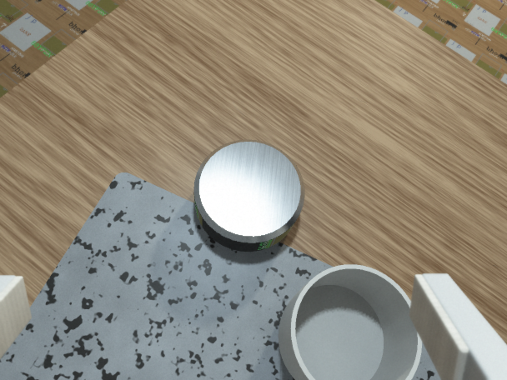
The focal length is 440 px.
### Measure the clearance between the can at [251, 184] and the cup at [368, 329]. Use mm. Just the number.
40

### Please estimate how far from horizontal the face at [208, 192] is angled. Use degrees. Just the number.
0

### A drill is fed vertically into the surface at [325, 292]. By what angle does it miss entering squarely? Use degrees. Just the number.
0

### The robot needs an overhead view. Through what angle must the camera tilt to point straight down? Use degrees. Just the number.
22

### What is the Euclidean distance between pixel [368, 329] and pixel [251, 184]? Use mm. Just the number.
141

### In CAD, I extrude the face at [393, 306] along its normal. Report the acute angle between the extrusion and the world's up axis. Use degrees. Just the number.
89

